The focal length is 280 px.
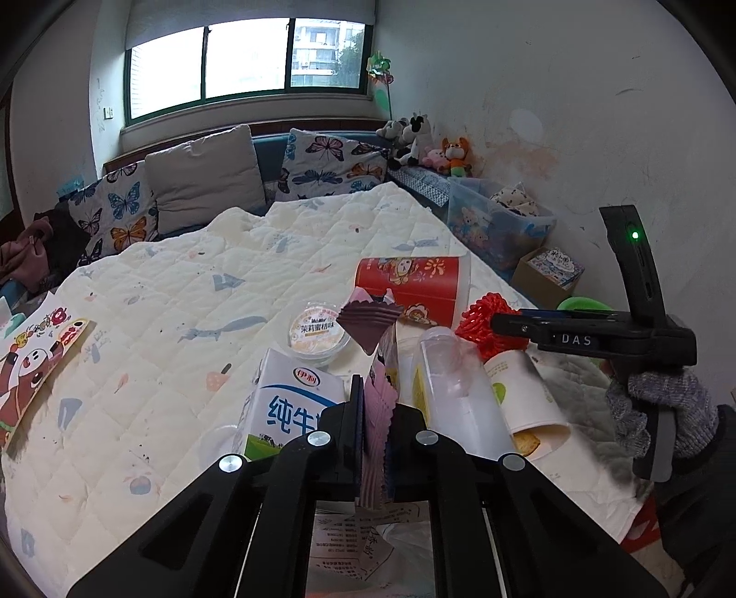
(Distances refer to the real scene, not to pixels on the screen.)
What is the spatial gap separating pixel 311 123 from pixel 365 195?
1.489 meters

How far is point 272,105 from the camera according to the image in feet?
5.420

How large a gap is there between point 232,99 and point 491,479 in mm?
2534

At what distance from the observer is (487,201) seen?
93.9 centimetres

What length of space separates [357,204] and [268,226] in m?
0.184

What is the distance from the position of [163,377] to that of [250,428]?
0.174m

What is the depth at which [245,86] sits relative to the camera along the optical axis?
155.8 centimetres

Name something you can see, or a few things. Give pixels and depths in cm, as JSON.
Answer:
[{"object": "pink snack wrapper", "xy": [375, 414], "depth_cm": 9.4}]

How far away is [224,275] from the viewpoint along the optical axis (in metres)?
0.354

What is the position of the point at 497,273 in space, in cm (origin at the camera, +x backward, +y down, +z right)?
(-100.7, -15.6, 50.7)

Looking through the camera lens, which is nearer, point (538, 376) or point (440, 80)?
point (538, 376)

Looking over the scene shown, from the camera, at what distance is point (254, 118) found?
166.0cm

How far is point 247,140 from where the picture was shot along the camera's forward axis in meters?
1.180

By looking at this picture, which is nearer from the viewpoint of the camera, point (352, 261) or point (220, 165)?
point (352, 261)

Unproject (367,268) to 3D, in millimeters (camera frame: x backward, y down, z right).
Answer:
(-291, -46, 1)

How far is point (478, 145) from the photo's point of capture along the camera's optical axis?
1.210 metres

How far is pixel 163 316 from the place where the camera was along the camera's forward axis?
0.946ft

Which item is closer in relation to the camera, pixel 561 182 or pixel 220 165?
pixel 561 182
